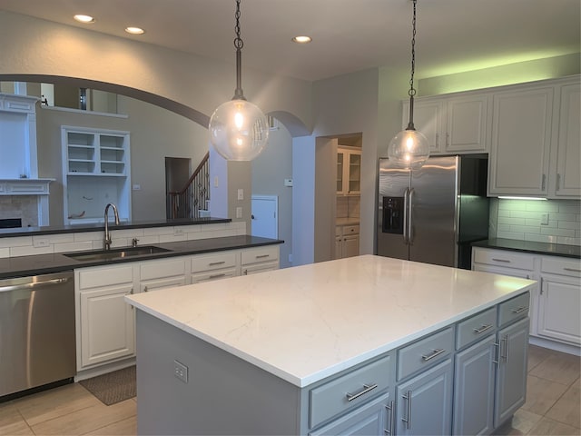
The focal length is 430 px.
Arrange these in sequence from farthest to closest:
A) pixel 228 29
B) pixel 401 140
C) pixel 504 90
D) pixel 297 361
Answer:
pixel 504 90 > pixel 228 29 > pixel 401 140 > pixel 297 361

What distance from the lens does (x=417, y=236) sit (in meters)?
4.29

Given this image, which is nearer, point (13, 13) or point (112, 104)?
point (13, 13)

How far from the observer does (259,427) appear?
4.69 feet

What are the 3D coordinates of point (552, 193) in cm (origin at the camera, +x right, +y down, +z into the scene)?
(238, -22, 388)

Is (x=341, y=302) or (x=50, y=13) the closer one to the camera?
(x=341, y=302)

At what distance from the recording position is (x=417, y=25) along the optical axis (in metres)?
3.32

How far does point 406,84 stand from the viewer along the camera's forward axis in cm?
494

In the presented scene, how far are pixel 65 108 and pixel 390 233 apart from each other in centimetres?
744

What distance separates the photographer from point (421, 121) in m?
4.74

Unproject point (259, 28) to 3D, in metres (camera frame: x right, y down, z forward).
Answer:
(-0.25, -1.51, 3.40)

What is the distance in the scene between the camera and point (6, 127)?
789 cm

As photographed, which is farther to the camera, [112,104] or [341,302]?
[112,104]

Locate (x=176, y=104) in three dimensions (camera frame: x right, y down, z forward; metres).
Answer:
(-1.09, -1.09, 4.07)

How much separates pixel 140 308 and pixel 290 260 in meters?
4.19

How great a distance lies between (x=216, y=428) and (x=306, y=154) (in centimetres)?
429

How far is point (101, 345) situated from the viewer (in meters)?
3.09

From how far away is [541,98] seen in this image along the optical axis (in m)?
3.89

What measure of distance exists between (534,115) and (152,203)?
324 inches

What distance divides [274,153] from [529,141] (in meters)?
3.61

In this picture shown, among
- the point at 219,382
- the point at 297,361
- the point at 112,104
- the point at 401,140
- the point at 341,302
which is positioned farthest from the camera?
the point at 112,104

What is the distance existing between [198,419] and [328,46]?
10.7 feet

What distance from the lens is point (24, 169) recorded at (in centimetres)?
813
